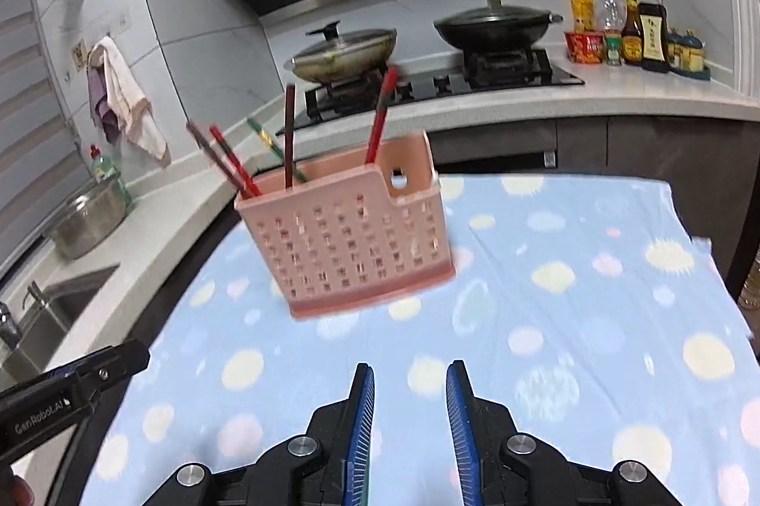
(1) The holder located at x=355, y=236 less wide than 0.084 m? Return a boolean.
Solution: False
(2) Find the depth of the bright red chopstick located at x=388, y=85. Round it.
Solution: 29 cm.
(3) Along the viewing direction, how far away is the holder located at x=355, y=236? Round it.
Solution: 34 cm.
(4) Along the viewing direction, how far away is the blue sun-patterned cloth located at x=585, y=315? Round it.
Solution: 31 cm.
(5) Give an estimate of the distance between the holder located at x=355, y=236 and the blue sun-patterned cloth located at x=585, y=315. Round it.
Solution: 22 cm.
